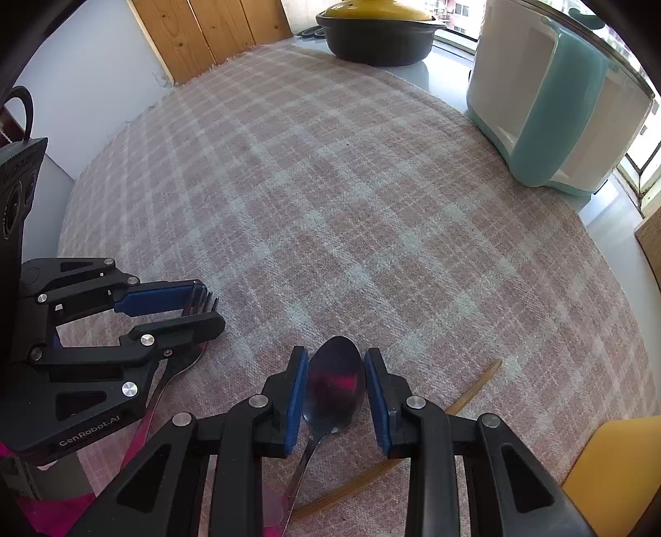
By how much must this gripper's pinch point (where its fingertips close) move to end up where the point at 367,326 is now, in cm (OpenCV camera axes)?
(1.7, -1.6, 0.4)

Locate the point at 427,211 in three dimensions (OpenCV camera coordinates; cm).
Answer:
(6.1, -4.9, 15.1)

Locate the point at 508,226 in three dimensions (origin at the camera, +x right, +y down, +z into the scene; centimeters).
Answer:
(12.0, -4.1, 14.0)

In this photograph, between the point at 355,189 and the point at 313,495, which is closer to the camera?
the point at 313,495

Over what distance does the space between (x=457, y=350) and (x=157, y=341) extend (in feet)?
0.501

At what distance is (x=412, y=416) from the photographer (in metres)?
0.072

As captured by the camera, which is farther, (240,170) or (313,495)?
(240,170)

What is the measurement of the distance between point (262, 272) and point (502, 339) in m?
0.148

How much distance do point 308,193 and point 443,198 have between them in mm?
92

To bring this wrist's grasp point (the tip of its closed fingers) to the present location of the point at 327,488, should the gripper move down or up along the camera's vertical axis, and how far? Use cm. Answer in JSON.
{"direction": "down", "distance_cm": 7.2}

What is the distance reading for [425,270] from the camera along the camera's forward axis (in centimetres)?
13.8

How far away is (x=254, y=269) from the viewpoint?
15.2 centimetres

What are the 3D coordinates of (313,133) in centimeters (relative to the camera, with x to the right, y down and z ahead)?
(-1.6, -13.2, 18.9)

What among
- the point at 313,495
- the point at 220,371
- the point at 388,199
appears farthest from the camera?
the point at 388,199

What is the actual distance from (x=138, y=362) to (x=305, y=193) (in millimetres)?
144

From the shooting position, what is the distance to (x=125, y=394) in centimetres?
6.7

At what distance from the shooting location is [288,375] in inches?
3.75

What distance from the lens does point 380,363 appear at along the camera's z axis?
0.103 m

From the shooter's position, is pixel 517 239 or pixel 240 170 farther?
pixel 240 170

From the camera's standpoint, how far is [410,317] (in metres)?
0.131

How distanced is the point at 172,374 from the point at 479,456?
0.169 meters

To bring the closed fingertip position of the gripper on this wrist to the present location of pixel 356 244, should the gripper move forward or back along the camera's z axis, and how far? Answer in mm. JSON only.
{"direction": "forward", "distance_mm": 20}

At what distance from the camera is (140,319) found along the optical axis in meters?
0.153

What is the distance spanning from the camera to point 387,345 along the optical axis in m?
0.128

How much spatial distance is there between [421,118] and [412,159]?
6.3 centimetres

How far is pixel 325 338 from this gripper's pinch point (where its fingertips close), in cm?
1.1

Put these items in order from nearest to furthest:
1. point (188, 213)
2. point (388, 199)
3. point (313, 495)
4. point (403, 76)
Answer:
point (313, 495), point (388, 199), point (188, 213), point (403, 76)
